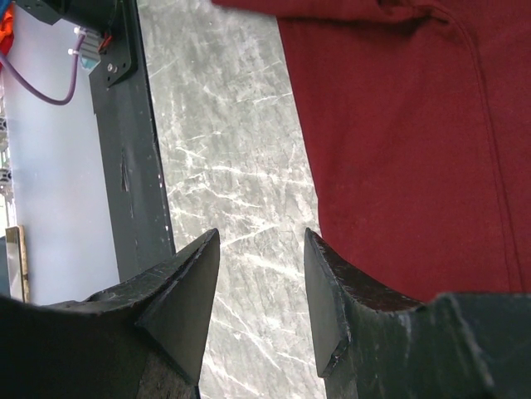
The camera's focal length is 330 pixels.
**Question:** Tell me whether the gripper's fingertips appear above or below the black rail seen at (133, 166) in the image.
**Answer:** below

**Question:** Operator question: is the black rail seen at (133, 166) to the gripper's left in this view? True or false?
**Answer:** true

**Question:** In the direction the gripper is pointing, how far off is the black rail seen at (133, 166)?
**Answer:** around 0.219 metres

